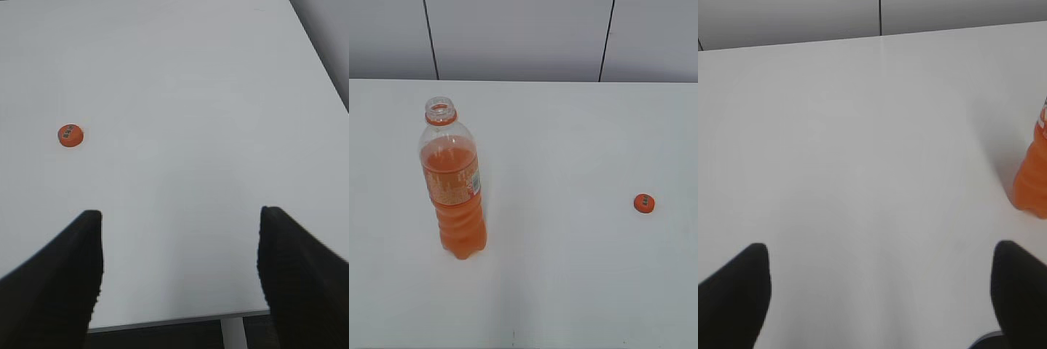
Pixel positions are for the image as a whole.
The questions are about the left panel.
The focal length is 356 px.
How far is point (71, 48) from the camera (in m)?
0.592
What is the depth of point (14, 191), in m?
0.421
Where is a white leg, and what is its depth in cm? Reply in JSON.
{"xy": [231, 331], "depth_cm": 36.7}
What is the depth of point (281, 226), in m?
0.102
